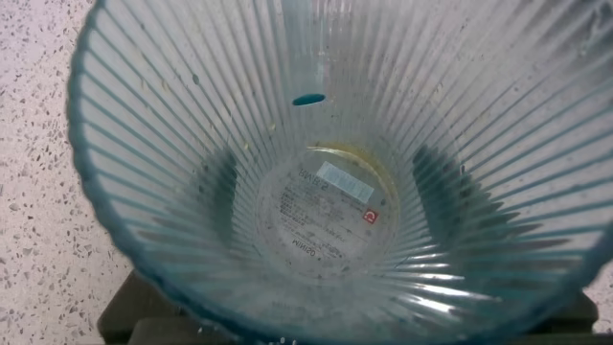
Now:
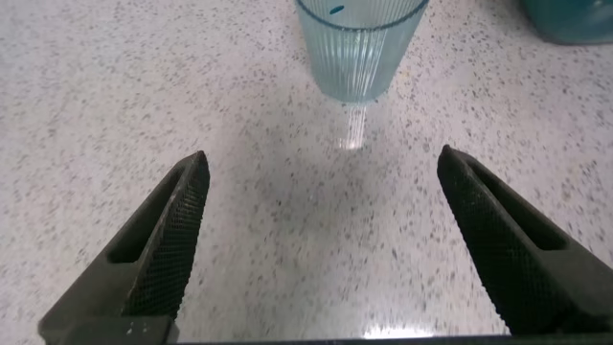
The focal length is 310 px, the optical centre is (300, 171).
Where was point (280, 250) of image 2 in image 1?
out of view
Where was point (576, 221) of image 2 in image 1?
out of view
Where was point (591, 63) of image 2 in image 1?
out of view
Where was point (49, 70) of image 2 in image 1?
out of view
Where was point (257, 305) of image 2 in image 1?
out of view
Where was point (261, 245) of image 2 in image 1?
out of view
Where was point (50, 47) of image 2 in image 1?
out of view
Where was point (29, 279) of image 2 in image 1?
out of view
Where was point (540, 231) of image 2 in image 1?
on the gripper
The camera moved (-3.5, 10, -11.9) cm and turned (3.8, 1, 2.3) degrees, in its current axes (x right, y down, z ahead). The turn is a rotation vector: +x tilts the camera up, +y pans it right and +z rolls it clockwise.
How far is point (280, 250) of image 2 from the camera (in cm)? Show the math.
Match in image 1: out of view, so can't triangulate
Estimated depth ≈ 24.9 cm
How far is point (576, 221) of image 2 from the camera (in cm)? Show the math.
Match in image 1: out of view, so can't triangulate
Estimated depth ≈ 22.8 cm
